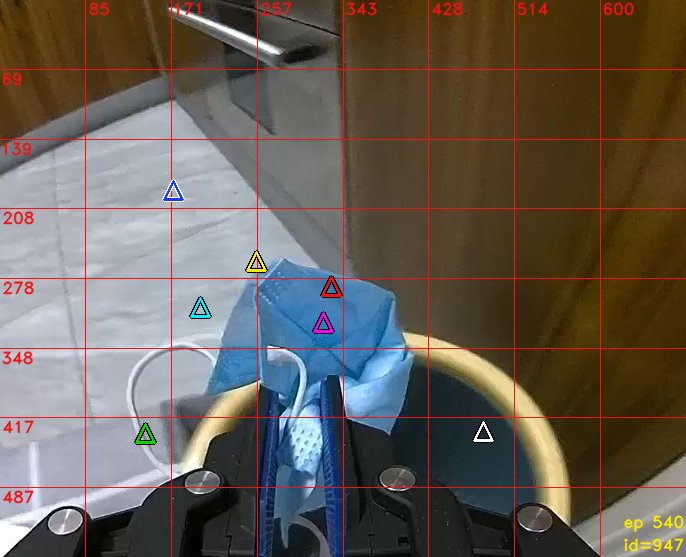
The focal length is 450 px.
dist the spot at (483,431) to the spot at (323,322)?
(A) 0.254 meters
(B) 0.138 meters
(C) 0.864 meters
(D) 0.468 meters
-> (A) 0.254 meters
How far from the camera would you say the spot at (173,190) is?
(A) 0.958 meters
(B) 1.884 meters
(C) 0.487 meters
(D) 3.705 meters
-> (A) 0.958 meters
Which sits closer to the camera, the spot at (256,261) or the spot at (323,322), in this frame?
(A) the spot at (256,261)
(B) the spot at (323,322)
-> (B) the spot at (323,322)
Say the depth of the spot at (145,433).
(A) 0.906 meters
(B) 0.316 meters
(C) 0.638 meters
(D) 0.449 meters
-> (B) 0.316 meters
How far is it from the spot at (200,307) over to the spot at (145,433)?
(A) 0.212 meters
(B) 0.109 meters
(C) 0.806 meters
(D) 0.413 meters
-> (D) 0.413 meters
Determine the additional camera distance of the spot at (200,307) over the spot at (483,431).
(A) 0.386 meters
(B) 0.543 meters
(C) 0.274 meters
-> (A) 0.386 meters
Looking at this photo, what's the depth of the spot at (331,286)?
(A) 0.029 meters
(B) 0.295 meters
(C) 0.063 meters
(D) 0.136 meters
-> (D) 0.136 meters
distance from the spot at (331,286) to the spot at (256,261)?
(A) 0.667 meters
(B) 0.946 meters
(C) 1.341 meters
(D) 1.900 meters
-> (A) 0.667 meters
